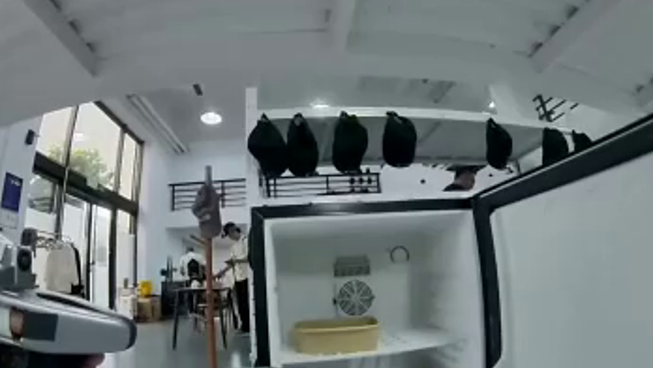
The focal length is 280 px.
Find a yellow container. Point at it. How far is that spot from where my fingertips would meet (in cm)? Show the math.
Where the fingertips would meet: at (270, 359), depth ~ 10.7 cm
Yellow container: at (334, 337), depth ~ 49.2 cm
Ahead = object depth - fingertip depth = 49.2 - 10.7 = 38.5 cm
Right of the fingertips ~ 9.3 cm
Down from the fingertips ~ 14.8 cm
Total distance = sqrt(ahead**2 + right**2 + down**2) = sqrt(38.5**2 + 9.3**2 + 14.8**2) = 42.3 cm
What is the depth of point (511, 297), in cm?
36.9
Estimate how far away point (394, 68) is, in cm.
205.5
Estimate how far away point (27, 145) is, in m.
2.915
